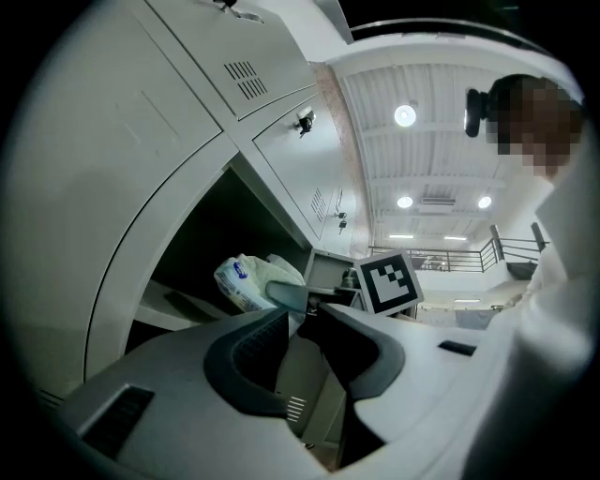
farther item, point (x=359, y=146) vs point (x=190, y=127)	point (x=359, y=146)
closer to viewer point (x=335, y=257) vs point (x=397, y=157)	point (x=335, y=257)
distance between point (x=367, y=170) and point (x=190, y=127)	4.72 meters
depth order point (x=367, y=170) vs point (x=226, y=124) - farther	point (x=367, y=170)
